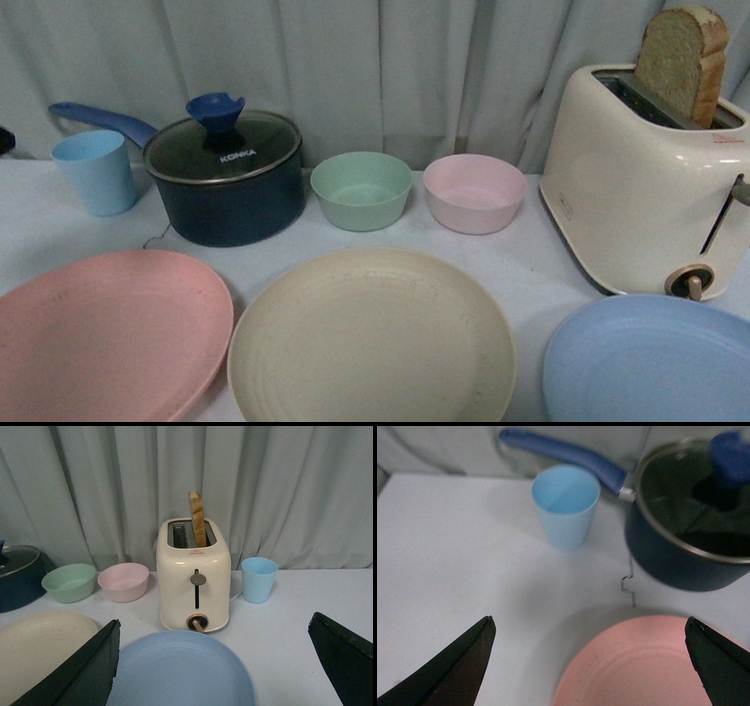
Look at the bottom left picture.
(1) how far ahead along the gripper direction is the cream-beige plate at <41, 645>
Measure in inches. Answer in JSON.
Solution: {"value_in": 8.4}
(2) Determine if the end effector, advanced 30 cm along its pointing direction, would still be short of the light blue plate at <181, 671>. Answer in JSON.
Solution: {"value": false}
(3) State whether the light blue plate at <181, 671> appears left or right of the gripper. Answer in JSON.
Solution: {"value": "left"}
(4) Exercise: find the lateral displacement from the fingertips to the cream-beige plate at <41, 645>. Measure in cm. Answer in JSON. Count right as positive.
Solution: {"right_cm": -27.3}
